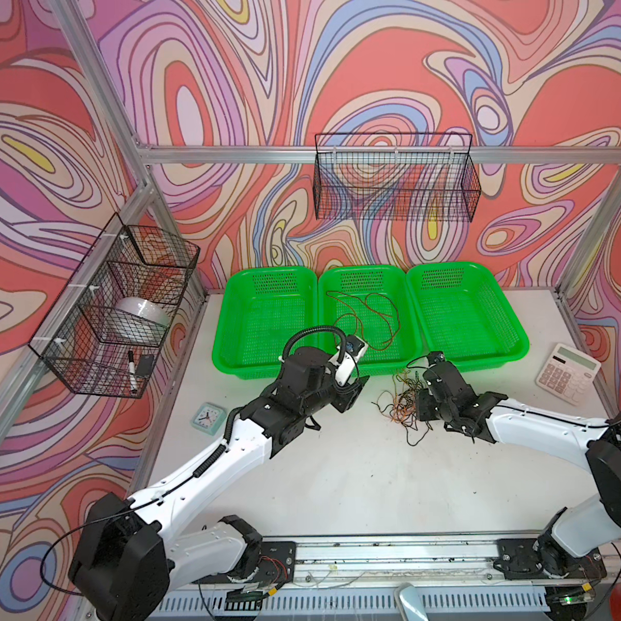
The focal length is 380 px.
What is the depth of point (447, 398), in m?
0.71
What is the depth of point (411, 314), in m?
1.06
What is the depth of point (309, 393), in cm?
61.1
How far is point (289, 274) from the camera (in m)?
1.18
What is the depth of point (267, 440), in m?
0.54
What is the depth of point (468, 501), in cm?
82.8
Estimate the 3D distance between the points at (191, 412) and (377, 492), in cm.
49.9
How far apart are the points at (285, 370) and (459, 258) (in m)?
0.79
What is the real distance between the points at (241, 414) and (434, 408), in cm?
39.6
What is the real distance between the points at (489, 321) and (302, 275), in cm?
58.9
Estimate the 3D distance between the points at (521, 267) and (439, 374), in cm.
71.2
